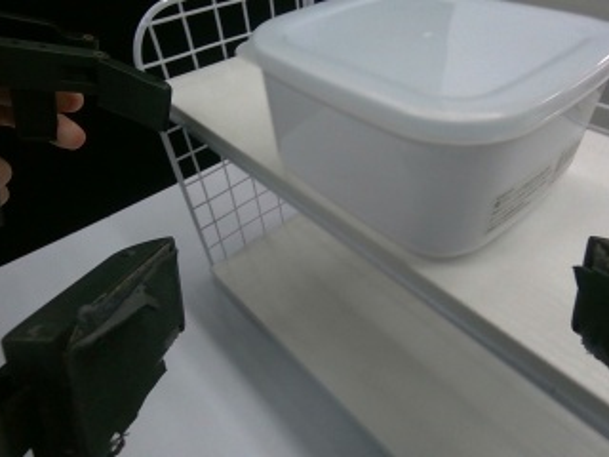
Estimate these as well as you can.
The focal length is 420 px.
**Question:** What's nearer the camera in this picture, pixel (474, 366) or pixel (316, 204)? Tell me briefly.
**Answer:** Pixel (316, 204) is closer to the camera.

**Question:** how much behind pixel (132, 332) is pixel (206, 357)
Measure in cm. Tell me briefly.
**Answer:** About 30.0cm.

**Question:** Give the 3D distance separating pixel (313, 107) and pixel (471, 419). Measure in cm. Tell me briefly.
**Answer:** That's roughly 25.2cm.

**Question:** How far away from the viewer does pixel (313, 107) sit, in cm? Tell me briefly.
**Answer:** Around 16.1cm.

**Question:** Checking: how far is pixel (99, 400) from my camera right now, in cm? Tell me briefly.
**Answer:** It's roughly 6.1cm from the lens.

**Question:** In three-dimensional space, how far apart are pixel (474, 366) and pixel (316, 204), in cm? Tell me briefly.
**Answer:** It comes to 21.4cm.

